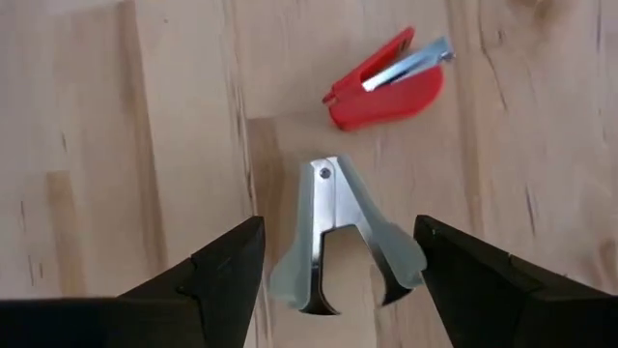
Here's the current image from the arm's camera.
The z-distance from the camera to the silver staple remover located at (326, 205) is 10 cm.
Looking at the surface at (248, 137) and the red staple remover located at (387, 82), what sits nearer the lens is the red staple remover located at (387, 82).
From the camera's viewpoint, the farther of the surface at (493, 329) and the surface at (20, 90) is the surface at (20, 90).
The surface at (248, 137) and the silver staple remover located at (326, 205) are 5 cm apart.
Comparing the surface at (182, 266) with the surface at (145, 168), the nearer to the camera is the surface at (182, 266).
